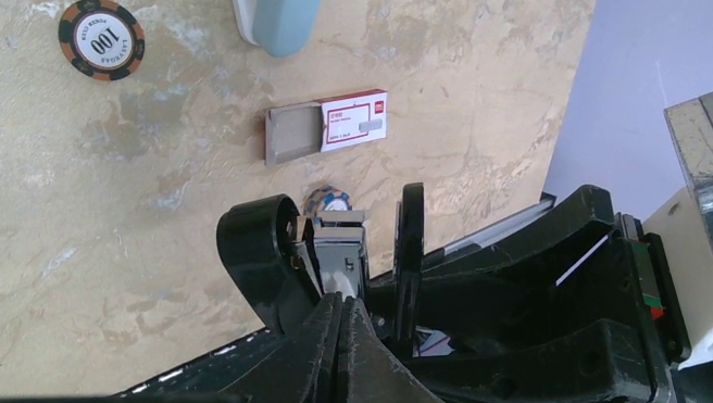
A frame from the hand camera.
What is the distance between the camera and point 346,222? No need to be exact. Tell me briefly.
Point 346,222 is at a depth of 0.17m.
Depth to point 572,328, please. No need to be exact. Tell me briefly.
The image puts point 572,328 at a depth of 0.17m.
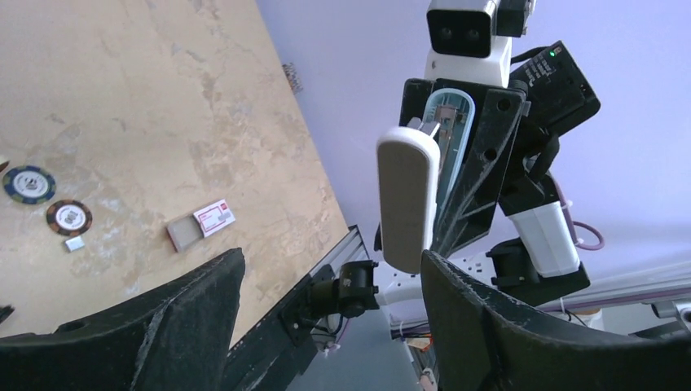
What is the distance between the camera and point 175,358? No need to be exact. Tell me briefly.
Point 175,358 is at a depth of 0.09m.
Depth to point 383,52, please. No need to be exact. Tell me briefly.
The image puts point 383,52 at a depth of 0.80m.
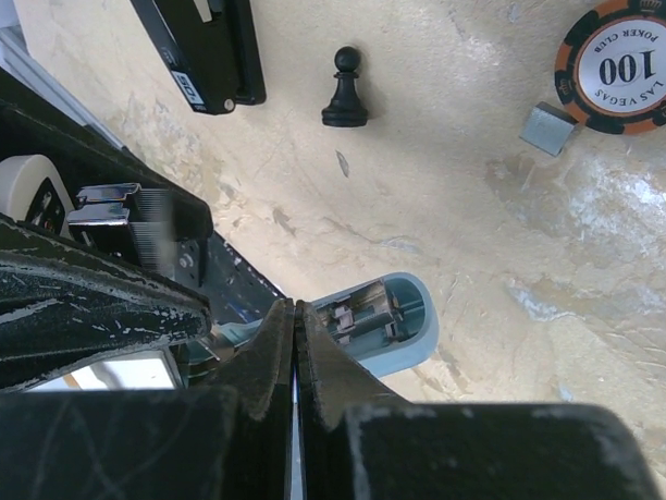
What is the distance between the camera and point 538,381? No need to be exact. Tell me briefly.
Point 538,381 is at a depth of 0.23m.
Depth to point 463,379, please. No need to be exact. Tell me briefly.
The image puts point 463,379 at a depth of 0.26m.
